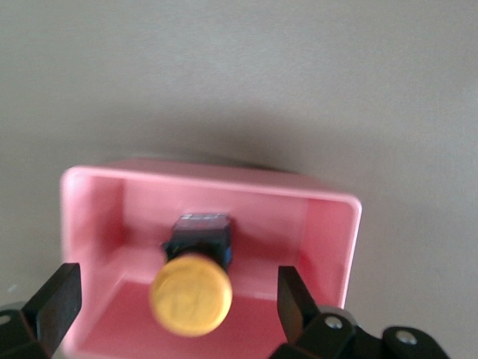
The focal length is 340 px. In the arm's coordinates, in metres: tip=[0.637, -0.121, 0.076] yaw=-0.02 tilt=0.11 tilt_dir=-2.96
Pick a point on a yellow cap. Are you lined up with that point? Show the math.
Yellow cap: at (191, 294)
Spot straight below the gripper: (182, 274)
Gap right in the picture ≈ 0.005 m
Gap up in the picture ≈ -0.009 m
Picture right, in the arm's axes = (cos(yaw), sin(yaw)) = (cos(-0.02), sin(-0.02)) = (1.000, -0.020)
Picture up, in the arm's axes = (-sin(yaw), cos(yaw)) = (0.020, 1.000)
Move = gap right * picture right + gap up * picture up = 0.005 * (1.000, -0.020) + (-0.009) * (0.020, 1.000) = (0.005, -0.009) m
Target = tip + move = (0.637, -0.121) + (0.005, -0.009) = (0.642, -0.130) m
Length of the move = sqrt(0.005^2 + (-0.009)^2) = 0.010 m
Lined up (within 0.02 m)? 0.010 < 0.02, so yes
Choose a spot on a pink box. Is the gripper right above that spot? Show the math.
Pink box: at (122, 207)
Spot straight below the gripper: (182, 274)
Gap right in the picture ≈ -0.054 m
Gap up in the picture ≈ 0.011 m
Picture right, in the arm's axes = (cos(yaw), sin(yaw)) = (cos(-0.02), sin(-0.02)) = (1.000, -0.020)
Picture up, in the arm's axes = (-sin(yaw), cos(yaw)) = (0.020, 1.000)
Move = gap right * picture right + gap up * picture up = -0.054 * (1.000, -0.020) + 0.011 * (0.020, 1.000) = (-0.054, 0.012) m
Target = tip + move = (0.637, -0.121) + (-0.054, 0.012) = (0.583, -0.109) m
Length of the move = sqrt((-0.054)^2 + 0.012^2) = 0.055 m
Lined up (within 0.02 m)? 0.055 >= 0.02, so no
